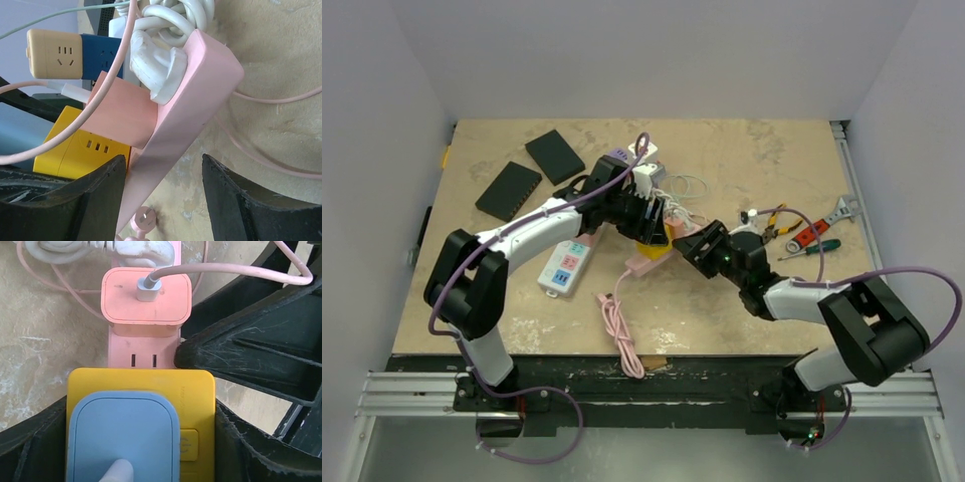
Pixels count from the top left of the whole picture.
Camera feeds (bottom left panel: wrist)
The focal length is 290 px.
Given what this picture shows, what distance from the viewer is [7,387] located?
0.696ft

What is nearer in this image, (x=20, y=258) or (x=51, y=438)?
(x=51, y=438)

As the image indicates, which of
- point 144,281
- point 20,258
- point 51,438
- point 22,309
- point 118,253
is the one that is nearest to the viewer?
point 51,438

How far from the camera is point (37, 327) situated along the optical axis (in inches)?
8.57

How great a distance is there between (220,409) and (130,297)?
0.212 ft

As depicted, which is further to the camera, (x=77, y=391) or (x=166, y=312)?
(x=166, y=312)

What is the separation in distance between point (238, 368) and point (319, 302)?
54 millimetres

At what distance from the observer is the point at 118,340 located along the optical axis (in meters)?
0.15

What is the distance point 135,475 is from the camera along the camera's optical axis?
0.10 m

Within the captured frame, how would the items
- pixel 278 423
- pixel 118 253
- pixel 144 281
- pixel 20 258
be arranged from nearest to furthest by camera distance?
pixel 144 281 < pixel 118 253 < pixel 20 258 < pixel 278 423

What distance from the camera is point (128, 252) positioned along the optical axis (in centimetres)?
14.8

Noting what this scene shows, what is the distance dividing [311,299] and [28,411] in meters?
0.21

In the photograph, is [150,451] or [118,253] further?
[118,253]

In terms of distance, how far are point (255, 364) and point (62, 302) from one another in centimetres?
15.3

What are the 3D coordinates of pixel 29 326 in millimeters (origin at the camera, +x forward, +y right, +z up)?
(214, -100, 27)

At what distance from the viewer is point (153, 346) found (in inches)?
6.06

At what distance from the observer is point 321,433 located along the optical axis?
1.358 feet

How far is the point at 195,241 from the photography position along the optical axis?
10.91 inches

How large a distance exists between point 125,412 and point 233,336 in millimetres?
81

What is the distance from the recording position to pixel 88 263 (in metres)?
0.23

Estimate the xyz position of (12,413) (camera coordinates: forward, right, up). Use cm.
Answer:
(21.6, -11.3, -3.9)

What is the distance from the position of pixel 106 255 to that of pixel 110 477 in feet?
0.65

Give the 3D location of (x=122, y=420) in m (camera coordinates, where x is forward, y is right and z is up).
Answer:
(0.099, -0.013, -0.020)
